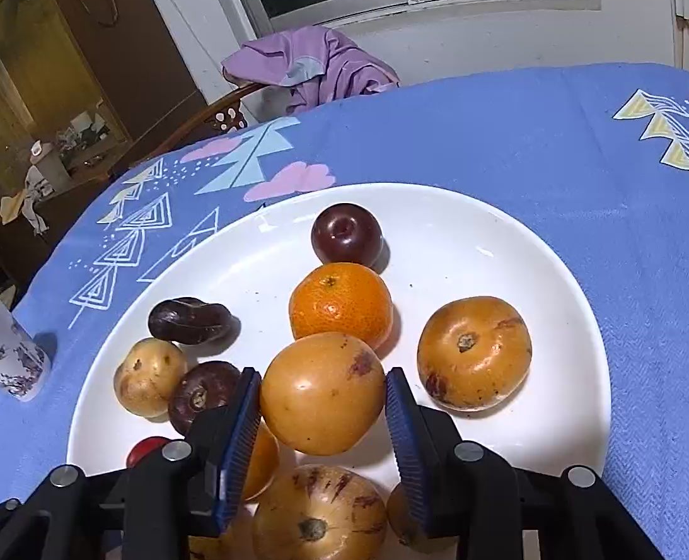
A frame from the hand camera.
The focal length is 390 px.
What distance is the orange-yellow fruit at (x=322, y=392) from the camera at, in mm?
I'd say 108 millimetres.
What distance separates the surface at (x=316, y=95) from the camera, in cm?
About 88.8 centimetres.
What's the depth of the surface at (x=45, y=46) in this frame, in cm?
Depth: 78.4 centimetres.
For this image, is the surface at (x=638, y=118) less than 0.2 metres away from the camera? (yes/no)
no
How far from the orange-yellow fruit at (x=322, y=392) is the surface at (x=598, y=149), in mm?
They're about 279 millimetres apart.
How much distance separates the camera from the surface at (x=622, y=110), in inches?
That's 10.4 inches.
